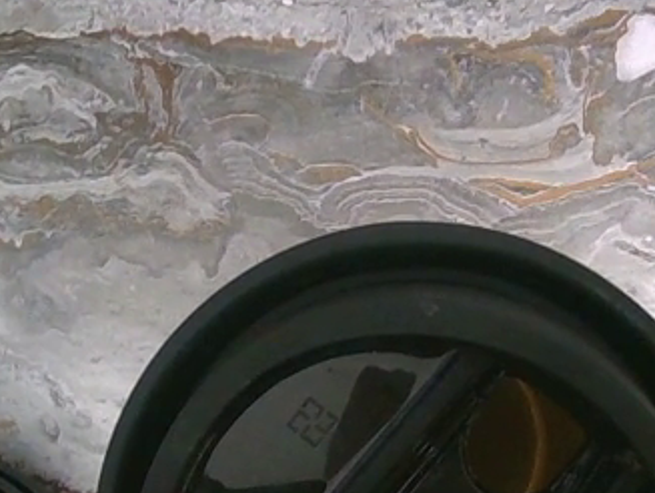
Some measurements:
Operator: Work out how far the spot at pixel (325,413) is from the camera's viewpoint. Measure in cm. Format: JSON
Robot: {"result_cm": 9.6}
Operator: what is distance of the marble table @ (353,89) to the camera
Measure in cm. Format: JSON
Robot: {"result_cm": 22.3}
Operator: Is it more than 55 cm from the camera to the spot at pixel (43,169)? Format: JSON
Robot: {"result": false}
